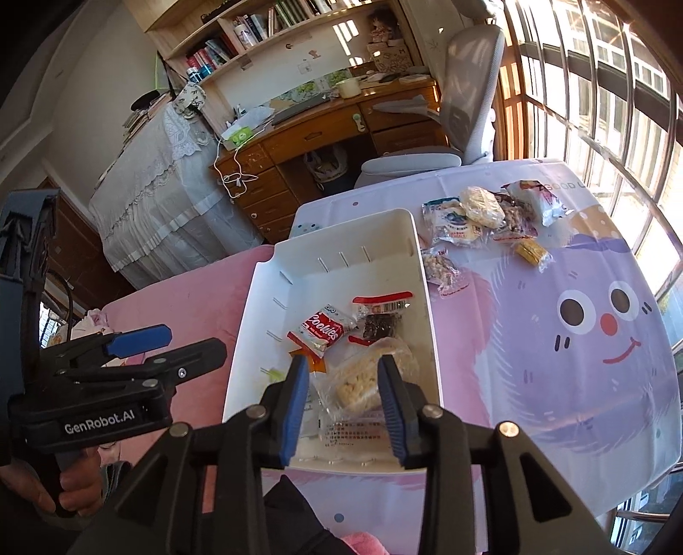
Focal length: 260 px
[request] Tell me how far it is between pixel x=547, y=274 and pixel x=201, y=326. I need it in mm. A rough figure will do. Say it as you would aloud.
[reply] eight hundred fifty-seven millimetres
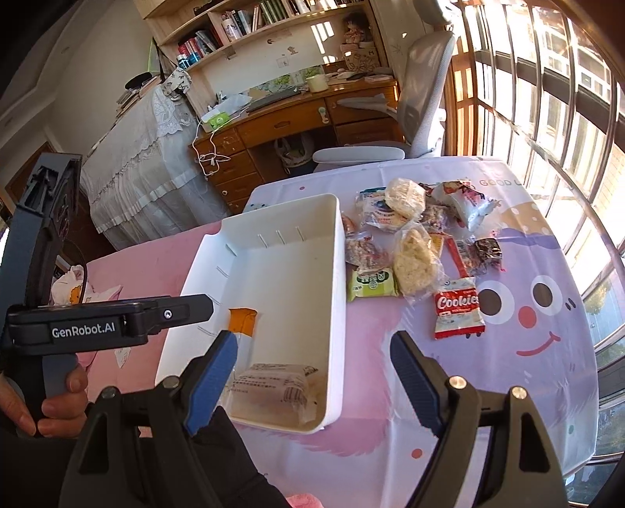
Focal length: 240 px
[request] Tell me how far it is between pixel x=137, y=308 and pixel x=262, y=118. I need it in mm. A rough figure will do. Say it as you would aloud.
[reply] one thousand two hundred sixteen millimetres
